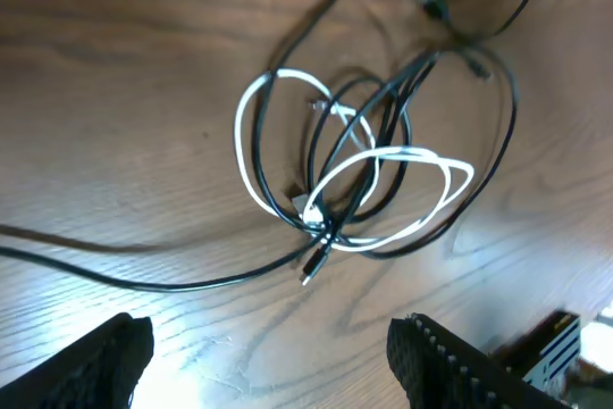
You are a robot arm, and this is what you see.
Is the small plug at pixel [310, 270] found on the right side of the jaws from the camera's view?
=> yes
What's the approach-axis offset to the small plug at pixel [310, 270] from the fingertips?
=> Around 0.154 meters to go.
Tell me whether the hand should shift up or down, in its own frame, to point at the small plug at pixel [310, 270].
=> The gripper should go down.
